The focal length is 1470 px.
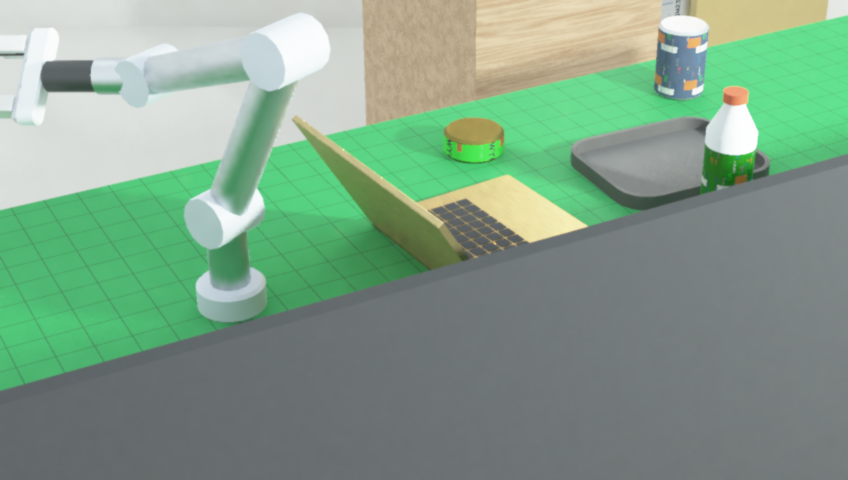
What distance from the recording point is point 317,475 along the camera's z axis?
138.5 cm

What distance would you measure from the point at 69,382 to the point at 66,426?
0.133 feet

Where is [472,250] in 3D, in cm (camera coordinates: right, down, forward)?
(5.9, 1.3, 179.7)

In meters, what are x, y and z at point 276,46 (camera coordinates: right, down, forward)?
(-0.145, -0.190, 1.443)

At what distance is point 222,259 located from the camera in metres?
1.658

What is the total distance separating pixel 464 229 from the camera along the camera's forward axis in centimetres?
184.4

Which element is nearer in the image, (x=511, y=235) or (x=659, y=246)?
(x=659, y=246)

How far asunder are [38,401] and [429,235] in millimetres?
524

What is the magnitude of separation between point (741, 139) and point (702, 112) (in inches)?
14.71

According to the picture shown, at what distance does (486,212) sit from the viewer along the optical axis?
188.4 centimetres

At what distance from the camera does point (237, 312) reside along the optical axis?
1.674 metres

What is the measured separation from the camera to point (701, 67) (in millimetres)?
2191

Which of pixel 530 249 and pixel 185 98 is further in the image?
pixel 185 98

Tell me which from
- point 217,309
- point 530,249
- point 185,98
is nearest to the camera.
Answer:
point 530,249

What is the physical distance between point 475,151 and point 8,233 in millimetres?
629

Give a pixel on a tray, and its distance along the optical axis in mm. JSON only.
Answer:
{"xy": [650, 162], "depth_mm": 2024}

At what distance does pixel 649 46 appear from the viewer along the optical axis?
3.242 m

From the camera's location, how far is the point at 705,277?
1.520 metres
